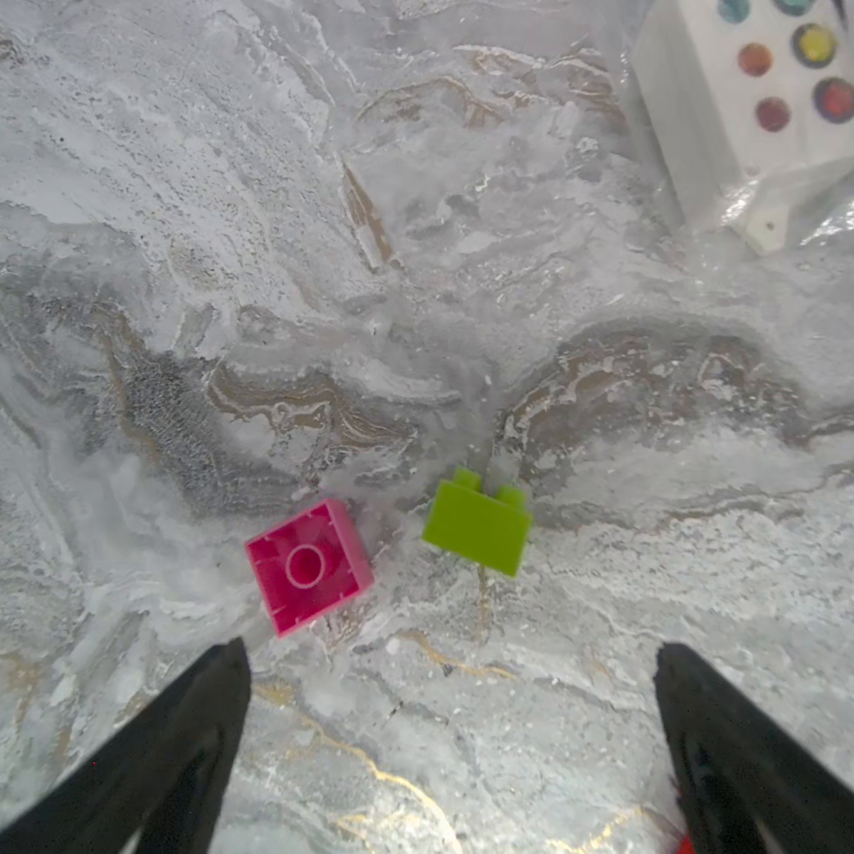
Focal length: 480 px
If you average the pixel positions of the lime green plastic brick seen at x=477, y=526 and the magenta brick seen at x=311, y=564, is the result to the right or left of the magenta brick seen at x=311, y=564?
right
When pixel columns are numbered from the right, which object has the smaller column index, the lime green plastic brick seen at x=477, y=526 or the magenta brick seen at x=311, y=564?
the lime green plastic brick
